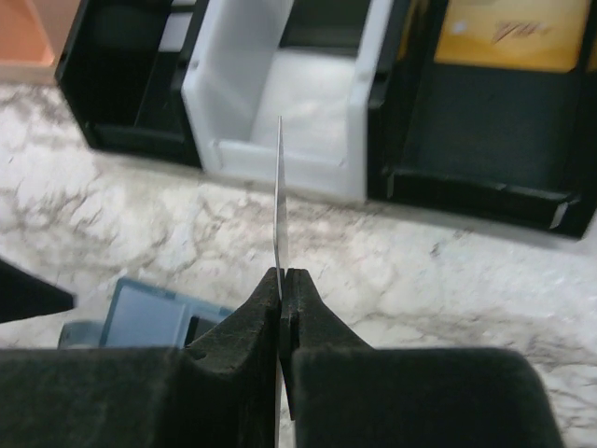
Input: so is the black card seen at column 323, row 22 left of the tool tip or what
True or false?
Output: false
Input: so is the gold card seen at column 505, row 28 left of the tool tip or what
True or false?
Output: false
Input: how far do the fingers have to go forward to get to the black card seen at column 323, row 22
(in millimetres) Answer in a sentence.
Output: The approach-axis offset between the TCP and the black card seen at column 323, row 22 is 246 millimetres.
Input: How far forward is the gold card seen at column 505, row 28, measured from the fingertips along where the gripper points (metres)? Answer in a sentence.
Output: Ignoring sideways offset, the gold card seen at column 505, row 28 is ahead of the fingertips along the gripper's pointing direction by 0.194 metres.
